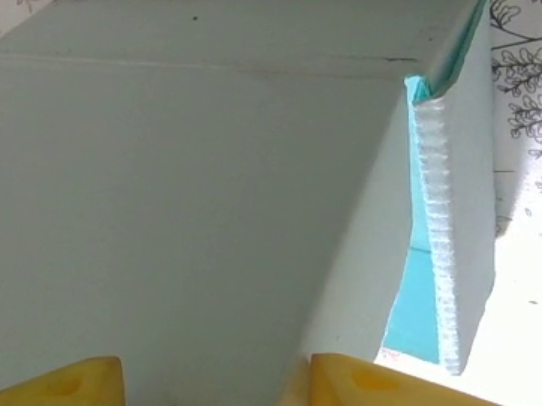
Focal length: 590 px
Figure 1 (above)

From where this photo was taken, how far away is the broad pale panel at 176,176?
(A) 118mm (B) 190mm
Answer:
A
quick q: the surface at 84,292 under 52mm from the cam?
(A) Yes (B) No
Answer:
B
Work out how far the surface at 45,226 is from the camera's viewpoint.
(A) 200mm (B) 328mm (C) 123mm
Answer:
C
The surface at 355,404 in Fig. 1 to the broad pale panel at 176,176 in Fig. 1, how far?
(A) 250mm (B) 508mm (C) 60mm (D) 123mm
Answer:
C
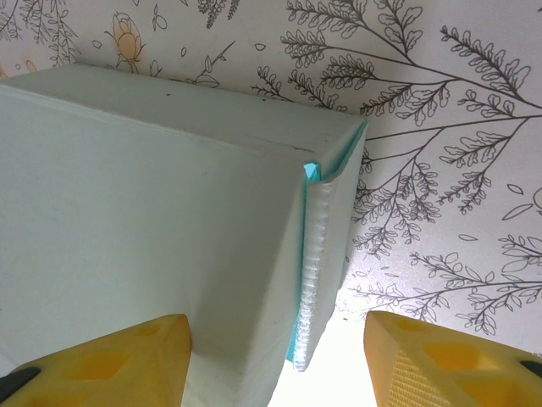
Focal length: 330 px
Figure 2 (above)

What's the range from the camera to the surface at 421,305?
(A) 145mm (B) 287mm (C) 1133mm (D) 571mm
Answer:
A
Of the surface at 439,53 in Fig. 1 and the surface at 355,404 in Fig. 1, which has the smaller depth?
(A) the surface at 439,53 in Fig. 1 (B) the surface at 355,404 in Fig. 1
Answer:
B
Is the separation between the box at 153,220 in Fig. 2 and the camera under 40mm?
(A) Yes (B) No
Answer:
B
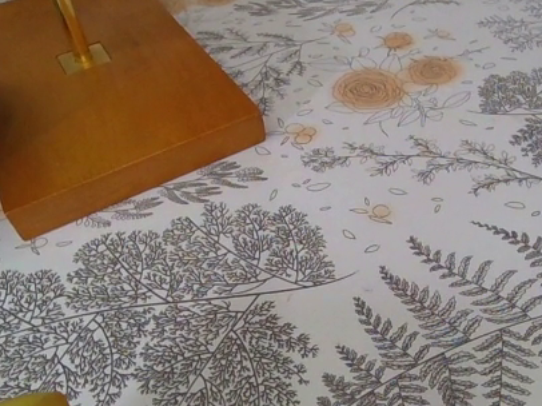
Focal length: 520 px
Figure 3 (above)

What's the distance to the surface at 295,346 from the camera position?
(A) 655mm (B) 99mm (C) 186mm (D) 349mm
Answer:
C
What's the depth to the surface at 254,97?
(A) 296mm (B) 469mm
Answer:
A
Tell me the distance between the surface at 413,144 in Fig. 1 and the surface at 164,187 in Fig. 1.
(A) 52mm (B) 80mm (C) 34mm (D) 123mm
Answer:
A
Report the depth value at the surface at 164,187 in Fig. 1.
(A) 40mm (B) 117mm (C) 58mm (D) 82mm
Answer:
B
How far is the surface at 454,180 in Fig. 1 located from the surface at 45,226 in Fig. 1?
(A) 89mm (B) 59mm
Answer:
A
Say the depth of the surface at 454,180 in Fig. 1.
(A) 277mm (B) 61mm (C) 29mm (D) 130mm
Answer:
D
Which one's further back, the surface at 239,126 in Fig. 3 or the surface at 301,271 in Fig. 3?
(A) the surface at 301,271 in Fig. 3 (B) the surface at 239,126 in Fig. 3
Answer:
B
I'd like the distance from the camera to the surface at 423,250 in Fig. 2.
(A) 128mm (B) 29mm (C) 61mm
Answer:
A
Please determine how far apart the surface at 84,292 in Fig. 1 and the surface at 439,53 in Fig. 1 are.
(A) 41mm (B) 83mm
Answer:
B
